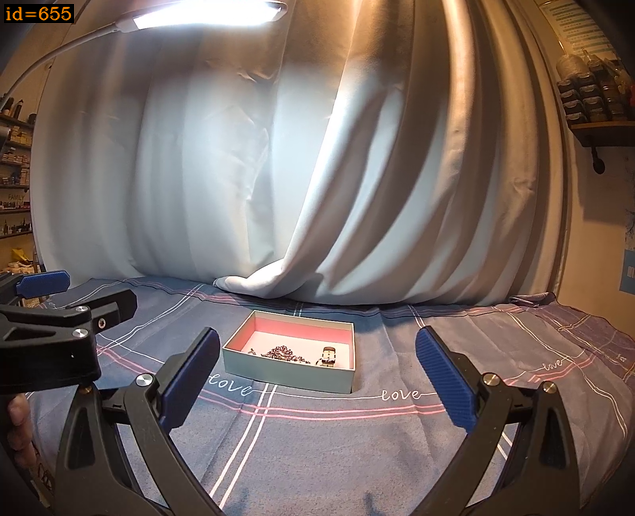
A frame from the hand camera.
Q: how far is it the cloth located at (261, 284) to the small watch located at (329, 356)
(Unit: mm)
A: 260
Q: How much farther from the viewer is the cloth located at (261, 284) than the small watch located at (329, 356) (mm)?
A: 201
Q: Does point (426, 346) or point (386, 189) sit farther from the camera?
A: point (386, 189)
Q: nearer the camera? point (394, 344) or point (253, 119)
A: point (394, 344)
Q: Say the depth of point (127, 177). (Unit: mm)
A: 528
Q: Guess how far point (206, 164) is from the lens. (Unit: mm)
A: 519
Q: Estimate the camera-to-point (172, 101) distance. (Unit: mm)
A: 429
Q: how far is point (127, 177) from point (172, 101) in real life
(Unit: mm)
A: 268
